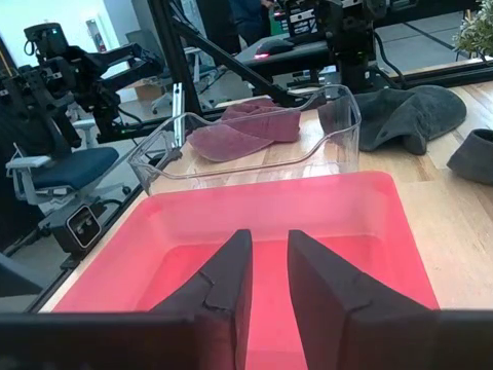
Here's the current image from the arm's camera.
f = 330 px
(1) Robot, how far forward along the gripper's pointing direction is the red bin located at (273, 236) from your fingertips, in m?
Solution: Along the gripper's pointing direction, the red bin located at (273, 236) lies ahead of the fingertips by 0.228m.
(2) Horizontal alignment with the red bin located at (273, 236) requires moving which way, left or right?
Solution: To line up with the red bin located at (273, 236), the gripper must shift right.
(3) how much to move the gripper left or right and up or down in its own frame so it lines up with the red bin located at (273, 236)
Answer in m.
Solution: To center the red bin located at (273, 236) on the tool axis, the gripper moves 0.027m right and 0.125m down.
